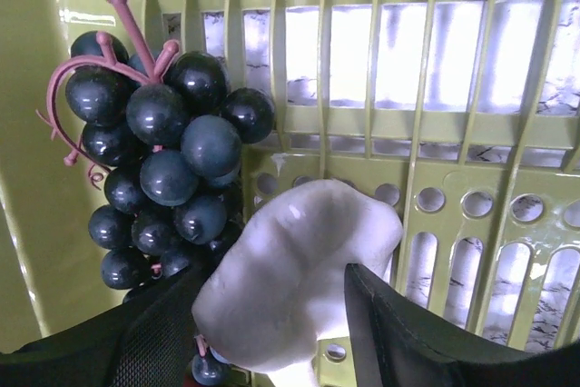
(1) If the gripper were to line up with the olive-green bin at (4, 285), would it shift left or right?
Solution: Left
